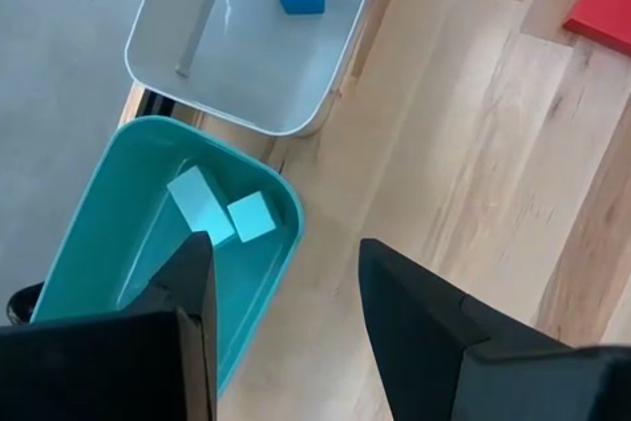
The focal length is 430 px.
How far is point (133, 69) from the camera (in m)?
0.287
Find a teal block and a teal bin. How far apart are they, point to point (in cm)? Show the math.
Teal block: at (250, 210), depth ≈ 31.6 cm
Teal bin: at (129, 230), depth ≈ 35.0 cm
Difference across the image ≈ 10.3 cm
Depth difference = 35.0 - 31.6 = 3.4 cm
Total distance = √(difference across the image² + depth difference²) = √(10.3² + 3.4²) = 10.8 cm
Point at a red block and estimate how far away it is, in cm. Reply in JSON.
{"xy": [617, 17], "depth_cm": 28.0}
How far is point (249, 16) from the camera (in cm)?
34.9
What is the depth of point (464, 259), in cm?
31.0
